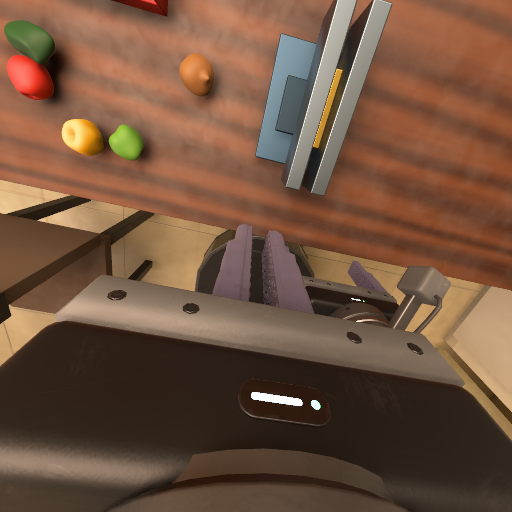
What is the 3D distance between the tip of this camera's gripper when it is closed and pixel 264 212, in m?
0.226

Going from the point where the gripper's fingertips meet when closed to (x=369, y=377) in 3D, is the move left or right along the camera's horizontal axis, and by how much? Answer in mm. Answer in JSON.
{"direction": "right", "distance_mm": 27}

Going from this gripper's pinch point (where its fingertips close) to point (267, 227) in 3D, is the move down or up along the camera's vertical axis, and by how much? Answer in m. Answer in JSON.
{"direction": "up", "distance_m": 0.039}

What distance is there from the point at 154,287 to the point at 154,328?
17 millimetres

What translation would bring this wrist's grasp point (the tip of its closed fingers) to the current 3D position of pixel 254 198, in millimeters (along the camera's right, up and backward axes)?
(-4, 85, -206)

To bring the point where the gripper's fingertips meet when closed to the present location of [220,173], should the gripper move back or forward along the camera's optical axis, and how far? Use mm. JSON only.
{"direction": "forward", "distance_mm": 189}

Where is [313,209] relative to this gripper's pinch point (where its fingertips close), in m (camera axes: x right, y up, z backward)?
(0.097, 0.068, -0.214)

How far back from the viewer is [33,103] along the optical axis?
0.334m

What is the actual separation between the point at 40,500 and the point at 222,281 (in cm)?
7.4

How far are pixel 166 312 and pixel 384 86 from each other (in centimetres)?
41.2

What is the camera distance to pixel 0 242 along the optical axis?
0.623 m

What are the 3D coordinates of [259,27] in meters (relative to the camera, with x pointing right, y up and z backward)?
(0.004, 0.290, -0.296)

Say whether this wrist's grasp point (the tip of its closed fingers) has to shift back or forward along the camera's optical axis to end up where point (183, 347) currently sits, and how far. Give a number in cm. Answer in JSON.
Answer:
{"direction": "back", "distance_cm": 13.1}

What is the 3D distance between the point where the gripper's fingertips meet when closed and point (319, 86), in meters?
0.198

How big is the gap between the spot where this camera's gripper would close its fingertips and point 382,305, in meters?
0.164

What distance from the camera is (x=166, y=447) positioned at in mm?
37

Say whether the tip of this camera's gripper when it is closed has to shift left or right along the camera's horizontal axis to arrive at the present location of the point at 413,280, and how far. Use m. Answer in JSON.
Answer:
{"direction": "right", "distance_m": 0.124}

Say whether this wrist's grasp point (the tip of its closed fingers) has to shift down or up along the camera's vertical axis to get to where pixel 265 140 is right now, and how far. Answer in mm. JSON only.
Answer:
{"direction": "up", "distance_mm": 156}

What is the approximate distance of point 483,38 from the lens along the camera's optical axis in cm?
30.0

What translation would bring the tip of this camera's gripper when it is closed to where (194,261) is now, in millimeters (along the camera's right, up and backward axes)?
(-357, -43, -1163)
